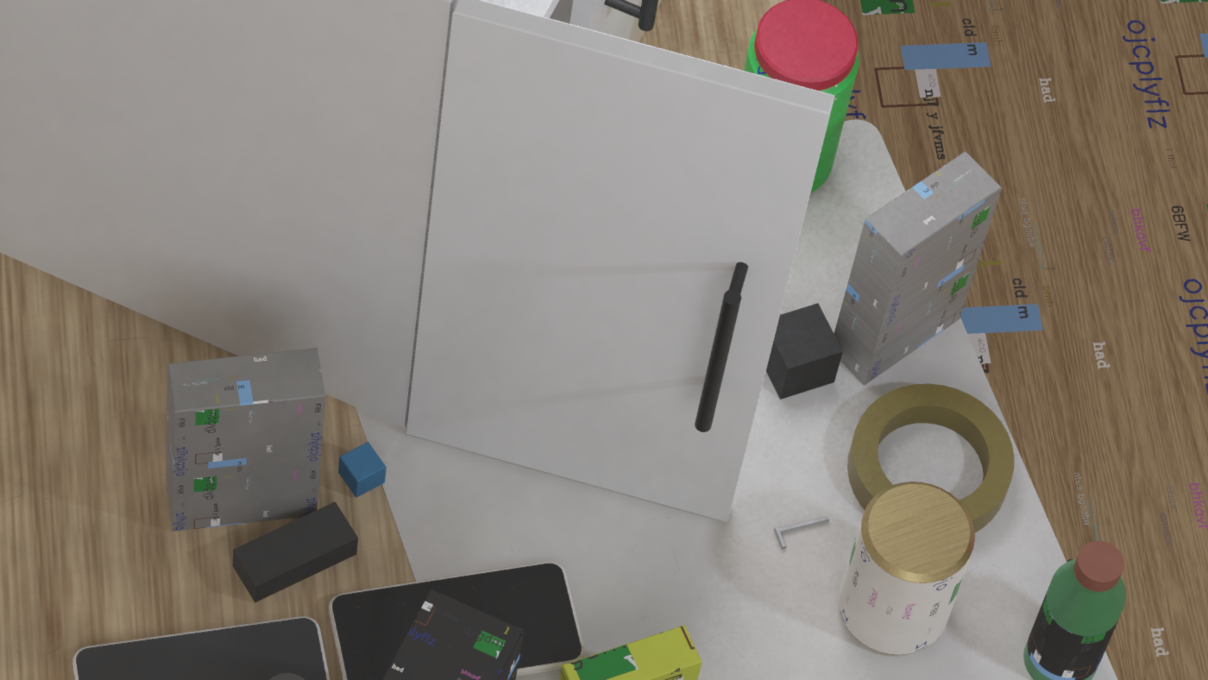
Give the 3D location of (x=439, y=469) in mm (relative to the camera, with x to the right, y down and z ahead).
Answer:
(-110, 86, 2794)

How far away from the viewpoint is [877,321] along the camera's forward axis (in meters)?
2.792

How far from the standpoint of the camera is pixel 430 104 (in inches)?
97.82

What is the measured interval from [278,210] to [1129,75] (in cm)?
170.8

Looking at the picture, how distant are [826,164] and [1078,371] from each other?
3.732 feet

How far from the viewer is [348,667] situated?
2.702 m

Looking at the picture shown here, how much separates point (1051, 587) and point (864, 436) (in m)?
0.196

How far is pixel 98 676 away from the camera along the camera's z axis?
8.800 feet

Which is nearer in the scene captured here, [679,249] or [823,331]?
[679,249]

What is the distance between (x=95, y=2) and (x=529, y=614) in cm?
50.2

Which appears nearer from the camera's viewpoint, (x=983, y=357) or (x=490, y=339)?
(x=490, y=339)

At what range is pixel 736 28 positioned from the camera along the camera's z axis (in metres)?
3.007

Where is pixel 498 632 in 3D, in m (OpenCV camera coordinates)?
(-0.065, 0.180, 2.566)

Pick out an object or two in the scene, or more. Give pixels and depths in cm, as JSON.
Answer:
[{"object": "hex key", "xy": [796, 527], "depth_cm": 279.3}, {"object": "block", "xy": [295, 551], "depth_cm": 272.6}]

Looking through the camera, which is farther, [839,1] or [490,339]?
[839,1]

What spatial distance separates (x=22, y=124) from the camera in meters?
2.702

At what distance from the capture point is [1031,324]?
402.0 centimetres

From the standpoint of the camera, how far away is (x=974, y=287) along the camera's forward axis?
4.036 metres
